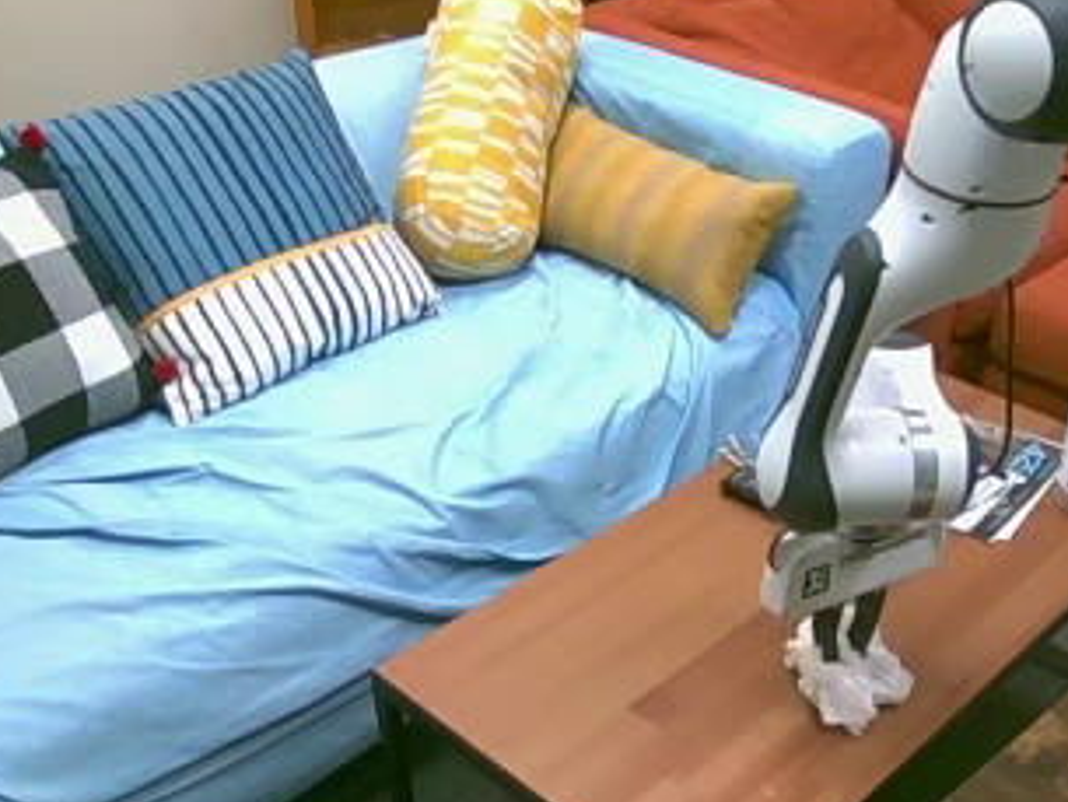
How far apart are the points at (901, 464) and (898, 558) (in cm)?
22.5
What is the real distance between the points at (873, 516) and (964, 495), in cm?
8.1
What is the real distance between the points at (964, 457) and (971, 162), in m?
0.258
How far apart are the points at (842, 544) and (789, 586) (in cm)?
6.3
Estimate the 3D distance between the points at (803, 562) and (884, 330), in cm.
28.0
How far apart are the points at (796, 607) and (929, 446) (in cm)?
22.0
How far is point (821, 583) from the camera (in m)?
1.253
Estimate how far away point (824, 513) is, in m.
1.082
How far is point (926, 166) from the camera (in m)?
0.973
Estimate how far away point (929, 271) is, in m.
0.984
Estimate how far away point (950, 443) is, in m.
1.107
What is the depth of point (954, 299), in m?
1.001
